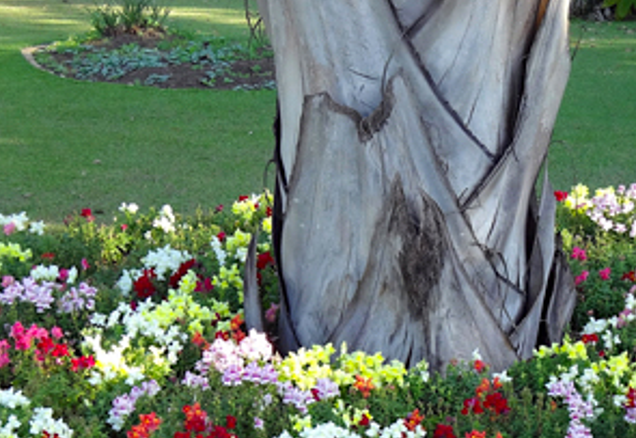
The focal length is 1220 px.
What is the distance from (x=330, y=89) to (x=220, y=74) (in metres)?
6.30

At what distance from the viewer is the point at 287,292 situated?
405 cm

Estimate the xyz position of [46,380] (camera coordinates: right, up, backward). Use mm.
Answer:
(-832, -497, -3789)

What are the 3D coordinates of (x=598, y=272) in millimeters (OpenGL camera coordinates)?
(1072, -206, -4632)

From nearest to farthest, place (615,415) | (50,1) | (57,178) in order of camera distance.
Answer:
(615,415), (57,178), (50,1)

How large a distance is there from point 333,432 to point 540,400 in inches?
25.4

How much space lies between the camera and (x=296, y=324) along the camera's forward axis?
4012mm

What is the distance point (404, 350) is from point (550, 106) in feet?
2.97

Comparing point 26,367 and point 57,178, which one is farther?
point 57,178

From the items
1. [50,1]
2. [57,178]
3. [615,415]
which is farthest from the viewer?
[50,1]

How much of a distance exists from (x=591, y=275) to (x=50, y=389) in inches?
82.4

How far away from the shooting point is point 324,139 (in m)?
3.76

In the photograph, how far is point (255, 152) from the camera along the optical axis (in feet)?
25.6

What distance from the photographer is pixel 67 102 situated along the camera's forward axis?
359 inches

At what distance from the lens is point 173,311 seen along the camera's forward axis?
426cm

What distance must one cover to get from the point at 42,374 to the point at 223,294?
0.88m

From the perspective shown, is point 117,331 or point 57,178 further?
point 57,178

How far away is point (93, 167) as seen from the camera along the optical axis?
742 cm

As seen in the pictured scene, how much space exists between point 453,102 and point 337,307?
2.45 feet

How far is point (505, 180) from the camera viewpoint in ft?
12.5

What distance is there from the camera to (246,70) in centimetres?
1012

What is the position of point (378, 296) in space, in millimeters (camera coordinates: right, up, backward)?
(190, -244, -3830)
